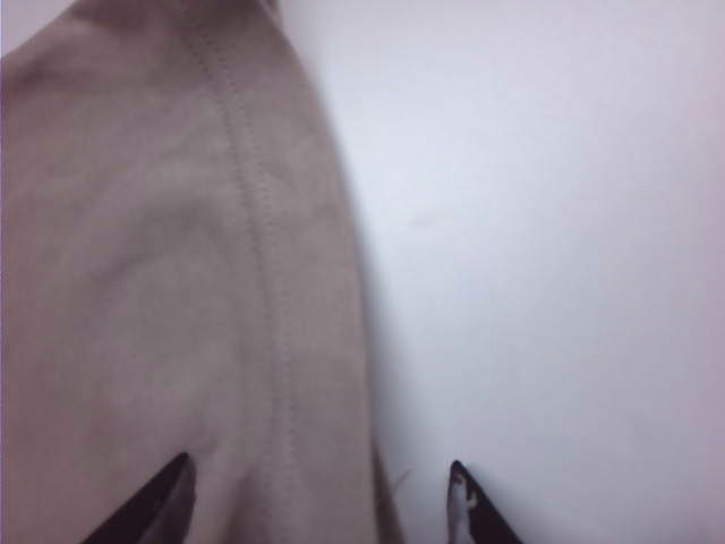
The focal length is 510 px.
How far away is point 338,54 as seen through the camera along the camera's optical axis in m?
0.127

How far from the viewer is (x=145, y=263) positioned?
0.132 metres

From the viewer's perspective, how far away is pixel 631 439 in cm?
9.7

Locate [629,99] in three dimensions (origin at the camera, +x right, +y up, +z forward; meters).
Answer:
(0.052, 0.034, 0.104)

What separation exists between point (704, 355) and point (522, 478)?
4.1cm

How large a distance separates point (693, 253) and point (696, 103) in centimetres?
2.9

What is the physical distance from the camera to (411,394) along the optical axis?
11.1 centimetres

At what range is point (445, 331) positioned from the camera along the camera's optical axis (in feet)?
0.361

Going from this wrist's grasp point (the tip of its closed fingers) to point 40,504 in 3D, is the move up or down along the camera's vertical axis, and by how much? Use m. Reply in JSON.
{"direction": "down", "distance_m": 0.024}

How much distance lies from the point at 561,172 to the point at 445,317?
0.126ft

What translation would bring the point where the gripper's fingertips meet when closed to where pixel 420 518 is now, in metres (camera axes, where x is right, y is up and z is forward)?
(0.020, -0.014, 0.011)

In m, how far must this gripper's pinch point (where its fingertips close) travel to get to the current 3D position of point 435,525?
0.029

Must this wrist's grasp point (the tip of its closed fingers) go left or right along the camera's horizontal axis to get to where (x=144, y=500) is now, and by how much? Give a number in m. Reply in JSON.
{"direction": "left", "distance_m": 0.026}

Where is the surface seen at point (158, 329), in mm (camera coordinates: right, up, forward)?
(-53, -15, 129)

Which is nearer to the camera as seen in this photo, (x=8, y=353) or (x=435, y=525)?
(x=435, y=525)

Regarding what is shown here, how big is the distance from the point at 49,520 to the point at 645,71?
0.573 feet

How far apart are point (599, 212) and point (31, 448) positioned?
0.152 m

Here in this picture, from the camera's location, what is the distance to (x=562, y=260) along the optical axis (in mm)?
104

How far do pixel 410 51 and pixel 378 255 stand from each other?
0.049m

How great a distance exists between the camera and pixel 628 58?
105 millimetres

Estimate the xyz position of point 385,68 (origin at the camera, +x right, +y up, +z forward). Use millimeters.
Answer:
(4, 48, 123)

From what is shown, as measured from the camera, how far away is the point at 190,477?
9.4 cm

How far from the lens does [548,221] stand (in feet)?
0.348

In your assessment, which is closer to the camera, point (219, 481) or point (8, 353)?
point (219, 481)

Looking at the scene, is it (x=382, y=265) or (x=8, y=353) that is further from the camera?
(x=8, y=353)
